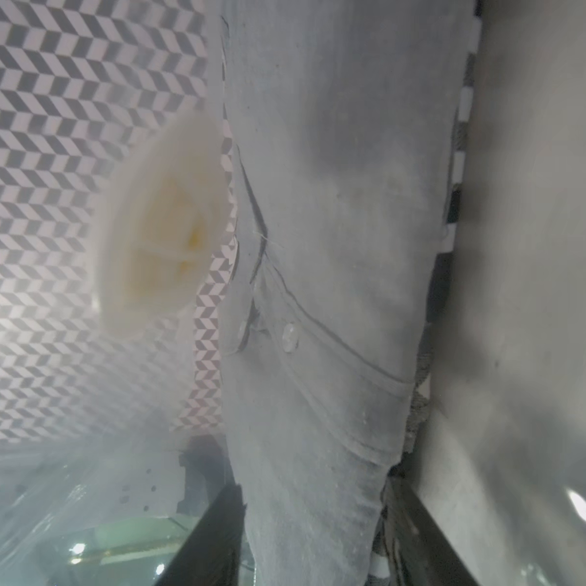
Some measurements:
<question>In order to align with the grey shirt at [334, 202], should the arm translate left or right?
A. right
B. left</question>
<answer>A. right</answer>
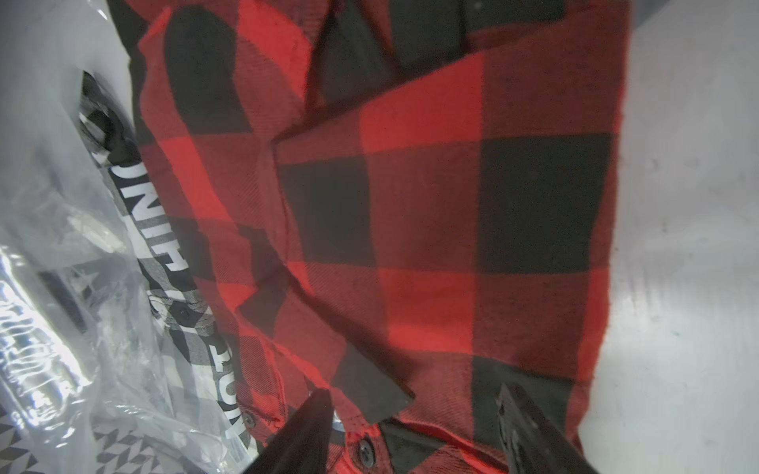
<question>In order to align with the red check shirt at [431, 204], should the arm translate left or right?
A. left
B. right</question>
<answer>B. right</answer>
